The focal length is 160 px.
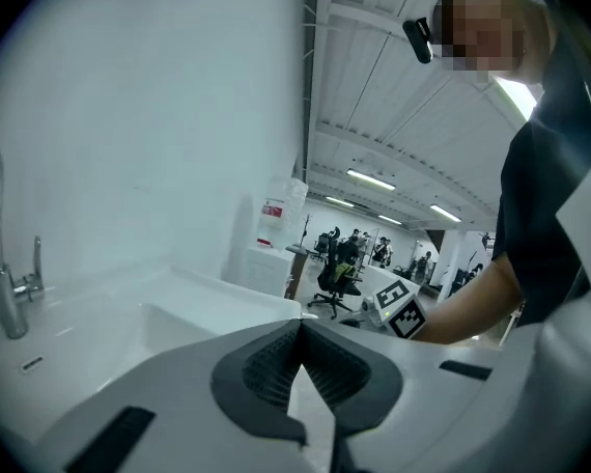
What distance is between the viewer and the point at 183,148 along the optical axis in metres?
0.444

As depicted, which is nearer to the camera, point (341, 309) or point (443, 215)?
point (341, 309)

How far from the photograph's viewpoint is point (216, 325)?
1.100 feet

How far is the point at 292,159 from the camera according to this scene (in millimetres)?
2542

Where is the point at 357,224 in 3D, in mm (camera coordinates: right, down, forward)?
(1900, -379, 4667)

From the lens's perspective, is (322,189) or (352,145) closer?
(352,145)

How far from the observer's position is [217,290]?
0.474 meters

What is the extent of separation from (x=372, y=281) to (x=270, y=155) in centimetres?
349.3

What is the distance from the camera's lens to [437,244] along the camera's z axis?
4.078 m

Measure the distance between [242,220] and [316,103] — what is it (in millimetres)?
1893

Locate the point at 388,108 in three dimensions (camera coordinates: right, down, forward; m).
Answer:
(1.229, -1.747, 1.611)

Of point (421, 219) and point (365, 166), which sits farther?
point (421, 219)

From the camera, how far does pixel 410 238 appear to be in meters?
4.404

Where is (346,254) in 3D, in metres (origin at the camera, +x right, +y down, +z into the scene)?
(1.290, 0.453, 3.828)

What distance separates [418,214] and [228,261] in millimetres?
5514

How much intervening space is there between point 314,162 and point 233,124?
12.839 ft

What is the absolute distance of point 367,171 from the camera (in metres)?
3.712

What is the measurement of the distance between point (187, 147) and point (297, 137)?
88.47 inches

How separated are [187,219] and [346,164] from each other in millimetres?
4016

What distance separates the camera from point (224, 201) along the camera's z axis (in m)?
0.844

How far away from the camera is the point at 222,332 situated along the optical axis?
31.9 cm

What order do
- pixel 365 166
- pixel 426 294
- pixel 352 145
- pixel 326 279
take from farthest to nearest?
pixel 426 294, pixel 365 166, pixel 352 145, pixel 326 279

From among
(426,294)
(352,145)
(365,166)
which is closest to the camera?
(352,145)
